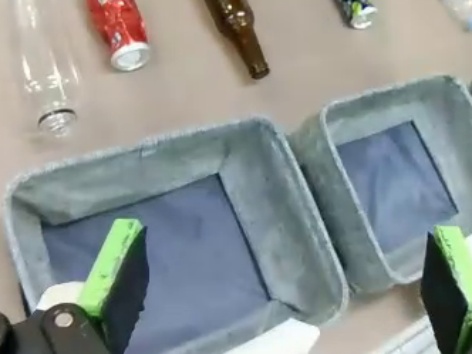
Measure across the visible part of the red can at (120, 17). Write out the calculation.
Physical size ≈ 6.0 cm
Endpoints: (95, 30), (139, 9)
Size in the image = √((139 - 95)² + (30 - 9)²) = 49 px
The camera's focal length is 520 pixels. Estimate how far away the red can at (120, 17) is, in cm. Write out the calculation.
Depth = focal length · physical size / size in the image = 520 · 6.0 / 49 = 63.7 cm
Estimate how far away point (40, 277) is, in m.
0.442
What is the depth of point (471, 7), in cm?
100.4
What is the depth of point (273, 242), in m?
0.555
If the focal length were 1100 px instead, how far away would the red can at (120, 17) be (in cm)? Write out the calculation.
Depth = focal length · physical size / size in the image = 1100 · 6.0 / 49 = 134.7 cm
